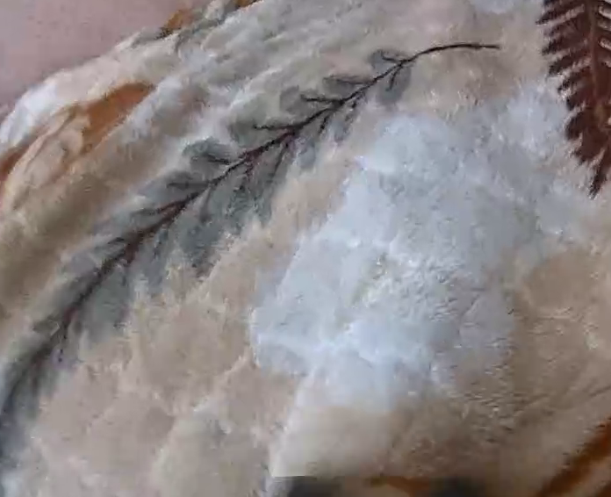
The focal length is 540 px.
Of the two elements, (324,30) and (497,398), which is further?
(324,30)

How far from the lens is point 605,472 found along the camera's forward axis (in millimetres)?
107

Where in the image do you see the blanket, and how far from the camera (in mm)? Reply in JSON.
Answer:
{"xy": [404, 257], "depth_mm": 151}

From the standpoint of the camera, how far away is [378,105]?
20.0 centimetres

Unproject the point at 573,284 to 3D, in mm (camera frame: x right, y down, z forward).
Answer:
(75, 8, 137)

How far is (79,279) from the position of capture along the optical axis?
19.0 centimetres

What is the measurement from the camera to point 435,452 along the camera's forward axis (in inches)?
4.58

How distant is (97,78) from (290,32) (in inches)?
4.47

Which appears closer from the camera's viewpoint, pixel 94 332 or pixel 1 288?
pixel 94 332

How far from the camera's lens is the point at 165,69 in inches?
10.36

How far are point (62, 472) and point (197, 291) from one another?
0.072 metres

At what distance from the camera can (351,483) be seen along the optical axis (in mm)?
114

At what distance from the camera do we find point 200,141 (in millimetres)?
220

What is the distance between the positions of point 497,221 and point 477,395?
5.6 centimetres

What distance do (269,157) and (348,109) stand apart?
36 millimetres

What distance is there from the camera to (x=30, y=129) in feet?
0.919

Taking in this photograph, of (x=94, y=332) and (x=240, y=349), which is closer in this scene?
(x=240, y=349)

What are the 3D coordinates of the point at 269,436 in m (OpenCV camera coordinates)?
(-0.010, 0.047, 0.131)
